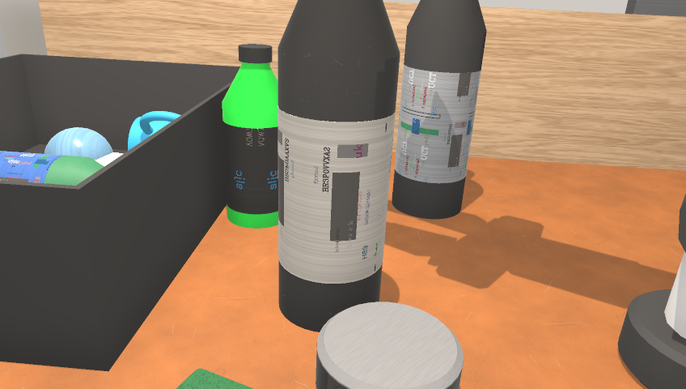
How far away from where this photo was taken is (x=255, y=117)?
0.463 meters

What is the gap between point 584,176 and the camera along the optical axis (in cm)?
68.7

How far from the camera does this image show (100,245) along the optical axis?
0.980 feet

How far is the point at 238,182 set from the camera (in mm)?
490

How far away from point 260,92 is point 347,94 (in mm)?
184

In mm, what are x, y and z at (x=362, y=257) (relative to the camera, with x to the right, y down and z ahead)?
(13, 42, 347)

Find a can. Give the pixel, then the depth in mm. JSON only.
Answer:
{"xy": [387, 350], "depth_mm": 295}

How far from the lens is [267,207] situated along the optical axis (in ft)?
1.638

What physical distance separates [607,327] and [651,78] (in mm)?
656

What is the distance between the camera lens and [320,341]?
0.303 m

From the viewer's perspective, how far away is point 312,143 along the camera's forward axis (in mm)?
312

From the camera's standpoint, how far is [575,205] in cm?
59.4

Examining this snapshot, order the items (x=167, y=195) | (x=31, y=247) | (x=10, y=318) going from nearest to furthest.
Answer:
1. (x=31, y=247)
2. (x=10, y=318)
3. (x=167, y=195)

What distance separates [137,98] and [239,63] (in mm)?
282

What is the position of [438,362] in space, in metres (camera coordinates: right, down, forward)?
(0.053, 0.092, 0.288)

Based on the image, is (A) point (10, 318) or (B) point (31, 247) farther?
(A) point (10, 318)

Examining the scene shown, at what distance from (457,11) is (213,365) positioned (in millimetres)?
358

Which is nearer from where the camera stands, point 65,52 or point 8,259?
point 8,259
